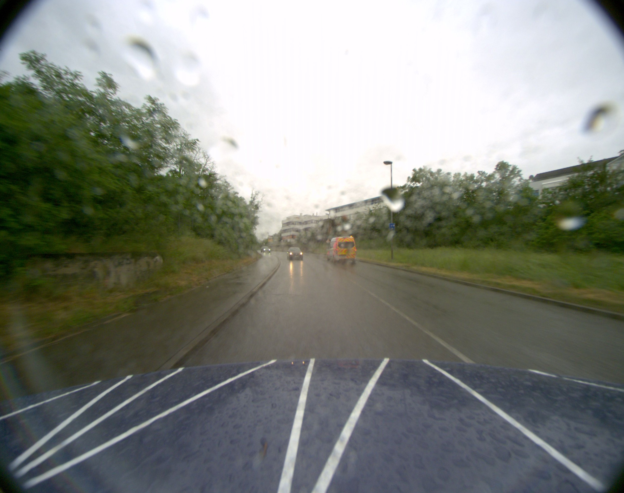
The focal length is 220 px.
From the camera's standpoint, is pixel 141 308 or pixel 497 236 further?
pixel 497 236

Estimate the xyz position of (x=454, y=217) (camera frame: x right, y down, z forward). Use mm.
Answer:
(15268, -3383, 23746)

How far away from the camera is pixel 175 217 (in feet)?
53.7

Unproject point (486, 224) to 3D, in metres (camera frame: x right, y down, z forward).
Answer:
(17.19, -2.42, 21.75)

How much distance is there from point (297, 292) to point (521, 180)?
34.2 metres

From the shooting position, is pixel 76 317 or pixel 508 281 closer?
pixel 76 317

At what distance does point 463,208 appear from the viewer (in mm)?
26896

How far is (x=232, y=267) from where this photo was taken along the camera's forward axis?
13.6 meters

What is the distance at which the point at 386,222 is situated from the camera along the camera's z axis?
4206 cm

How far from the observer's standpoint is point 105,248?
656 centimetres

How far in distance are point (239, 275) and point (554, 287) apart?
40.2 feet

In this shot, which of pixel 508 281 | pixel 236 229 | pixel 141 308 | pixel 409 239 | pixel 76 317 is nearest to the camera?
pixel 76 317

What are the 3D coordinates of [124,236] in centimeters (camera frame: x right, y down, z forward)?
(-637, -41, 740)

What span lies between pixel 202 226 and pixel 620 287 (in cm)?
1914

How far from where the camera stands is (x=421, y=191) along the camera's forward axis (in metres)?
24.7

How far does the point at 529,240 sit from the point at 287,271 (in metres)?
20.4

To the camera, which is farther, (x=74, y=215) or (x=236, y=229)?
(x=236, y=229)

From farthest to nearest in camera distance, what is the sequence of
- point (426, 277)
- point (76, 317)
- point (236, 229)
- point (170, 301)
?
point (236, 229), point (426, 277), point (170, 301), point (76, 317)

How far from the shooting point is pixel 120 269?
637 centimetres

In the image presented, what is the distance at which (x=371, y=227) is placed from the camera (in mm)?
42624

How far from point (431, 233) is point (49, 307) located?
2819 centimetres

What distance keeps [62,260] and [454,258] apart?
14838 mm

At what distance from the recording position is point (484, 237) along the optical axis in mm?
21102
